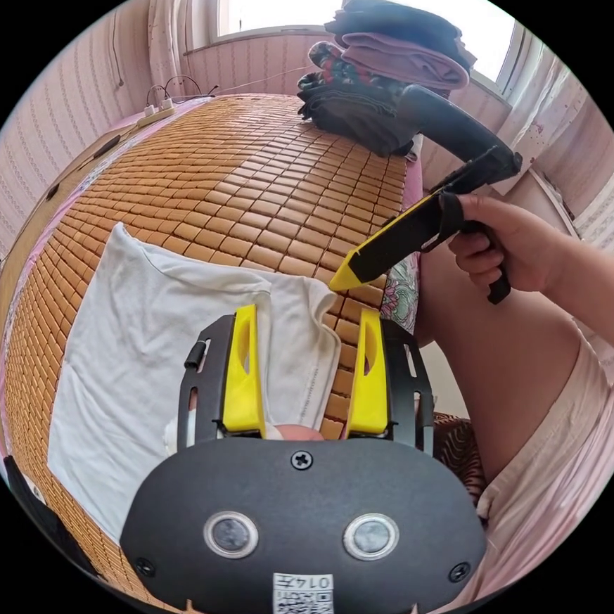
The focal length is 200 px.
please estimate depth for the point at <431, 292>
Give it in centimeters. Estimated at 23.3 centimeters.
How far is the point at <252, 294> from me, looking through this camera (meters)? The point at <252, 294> sits about 0.186 meters away.
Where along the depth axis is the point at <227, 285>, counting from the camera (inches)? I'd say 7.4 inches.
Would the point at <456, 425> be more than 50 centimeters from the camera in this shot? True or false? False
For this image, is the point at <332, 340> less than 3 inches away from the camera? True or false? False
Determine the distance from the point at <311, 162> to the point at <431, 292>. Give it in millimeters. Just about 287 millimeters.
